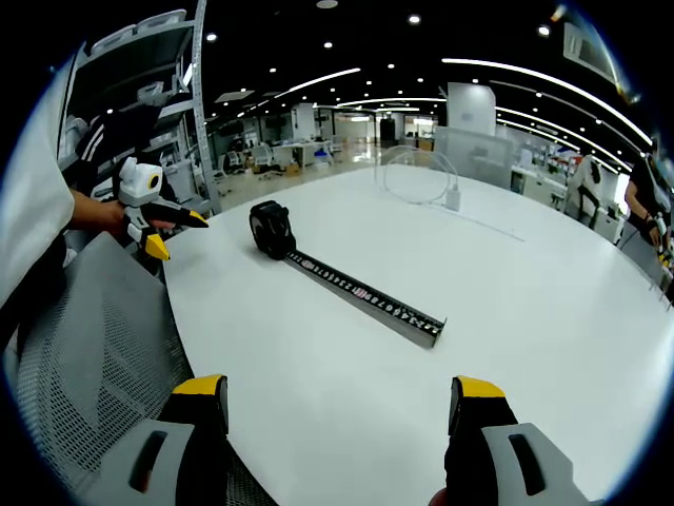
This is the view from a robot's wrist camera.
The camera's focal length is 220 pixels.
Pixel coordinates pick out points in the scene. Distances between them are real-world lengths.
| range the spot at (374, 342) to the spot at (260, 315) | 13.2 centimetres |
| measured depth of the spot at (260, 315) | 24.4 centimetres |
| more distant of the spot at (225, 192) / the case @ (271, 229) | the spot at (225, 192) |
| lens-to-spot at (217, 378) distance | 9.5 centimetres |
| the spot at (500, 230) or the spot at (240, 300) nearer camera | the spot at (240, 300) |
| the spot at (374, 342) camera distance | 20.8 centimetres |
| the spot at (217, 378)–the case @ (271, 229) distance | 25.8 centimetres |
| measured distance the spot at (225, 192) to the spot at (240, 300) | 433.9 centimetres |
